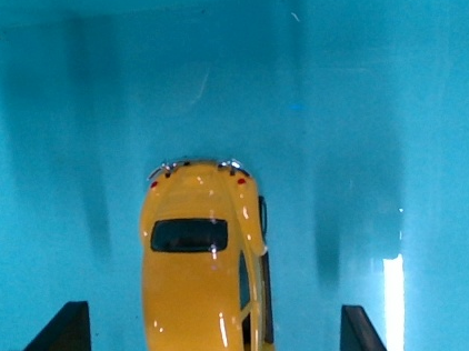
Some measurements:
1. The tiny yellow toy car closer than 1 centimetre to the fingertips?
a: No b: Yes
a
